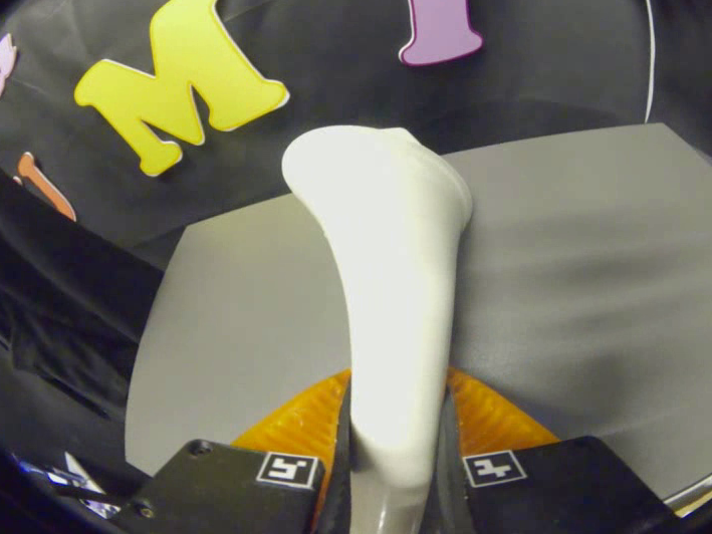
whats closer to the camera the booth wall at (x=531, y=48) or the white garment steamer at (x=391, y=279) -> white garment steamer
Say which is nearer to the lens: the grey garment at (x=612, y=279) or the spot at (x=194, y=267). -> grey garment at (x=612, y=279)
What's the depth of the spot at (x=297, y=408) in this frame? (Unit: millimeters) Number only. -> 113
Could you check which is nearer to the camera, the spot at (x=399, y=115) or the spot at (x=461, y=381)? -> spot at (x=461, y=381)
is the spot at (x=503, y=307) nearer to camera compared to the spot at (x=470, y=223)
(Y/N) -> Y
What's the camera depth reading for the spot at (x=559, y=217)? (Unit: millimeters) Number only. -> 201
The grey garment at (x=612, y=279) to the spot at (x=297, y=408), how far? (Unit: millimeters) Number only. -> 194
